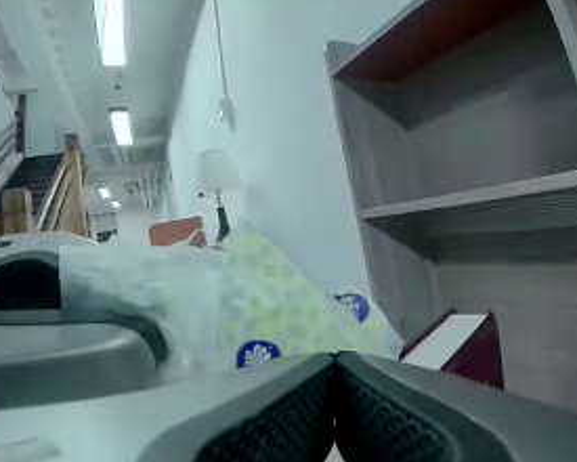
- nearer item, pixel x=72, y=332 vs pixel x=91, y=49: pixel x=72, y=332
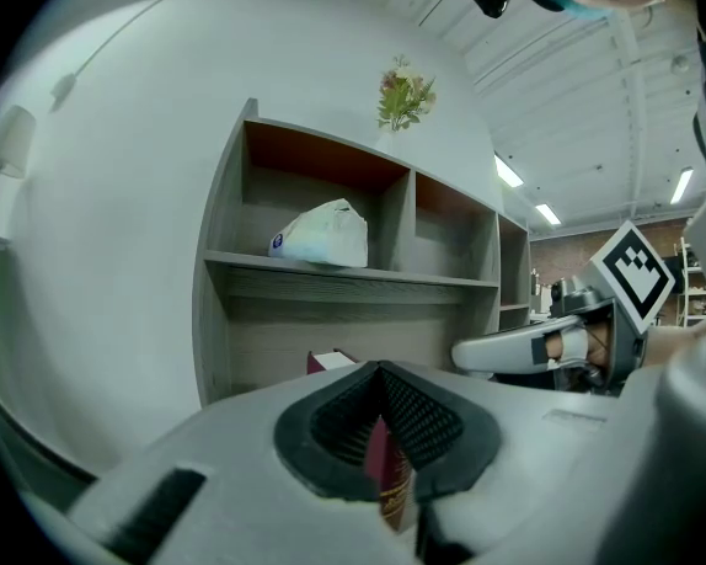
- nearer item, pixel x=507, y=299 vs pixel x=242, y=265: pixel x=242, y=265
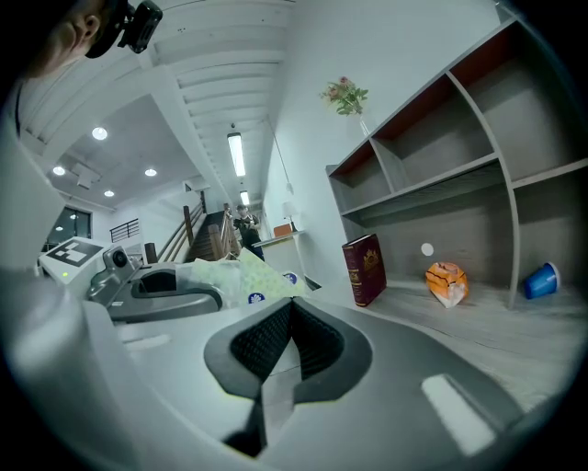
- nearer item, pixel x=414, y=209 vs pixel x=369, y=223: pixel x=414, y=209
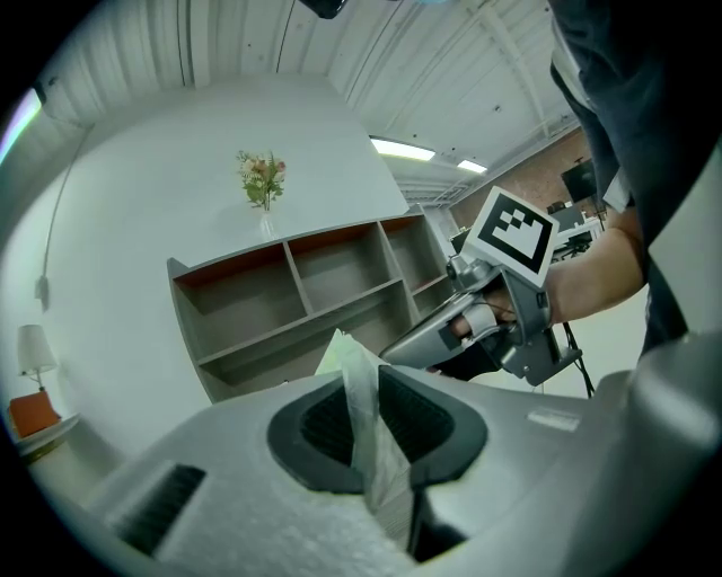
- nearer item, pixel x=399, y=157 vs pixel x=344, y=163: pixel x=344, y=163
